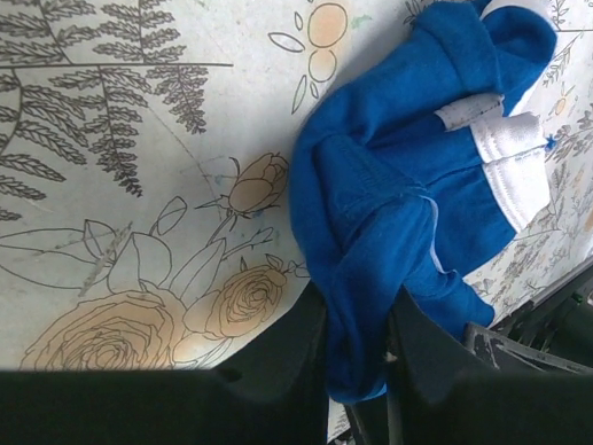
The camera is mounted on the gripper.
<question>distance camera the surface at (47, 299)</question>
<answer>111 mm</answer>
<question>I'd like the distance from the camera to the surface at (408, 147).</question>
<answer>137 mm</answer>
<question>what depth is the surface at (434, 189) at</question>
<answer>144 mm</answer>
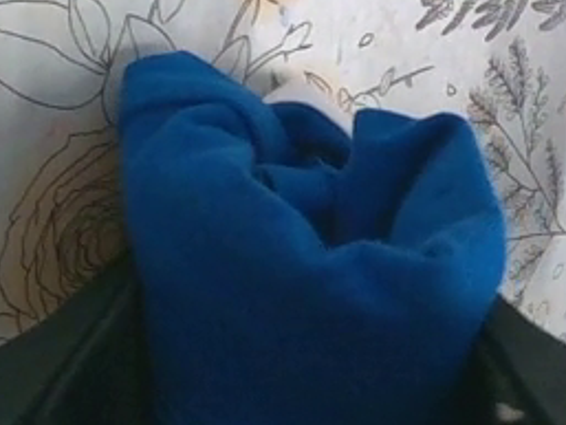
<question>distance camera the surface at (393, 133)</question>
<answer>139 mm</answer>
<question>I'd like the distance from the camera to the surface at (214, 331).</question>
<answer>119 mm</answer>
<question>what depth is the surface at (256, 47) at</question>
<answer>158 mm</answer>
